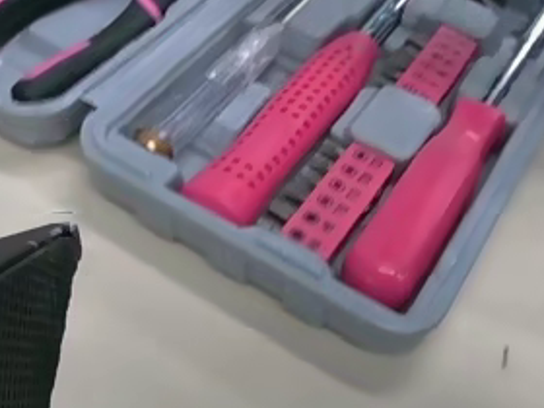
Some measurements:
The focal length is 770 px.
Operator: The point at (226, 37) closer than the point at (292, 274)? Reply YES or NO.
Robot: NO
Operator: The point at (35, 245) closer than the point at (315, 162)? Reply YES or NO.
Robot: YES
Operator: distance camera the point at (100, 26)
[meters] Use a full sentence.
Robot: Relative to the camera, the point at (100, 26) sits at a depth of 0.275m.
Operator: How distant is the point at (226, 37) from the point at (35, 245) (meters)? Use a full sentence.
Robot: The vector from the point at (35, 245) to the point at (226, 37) has a length of 0.197m.
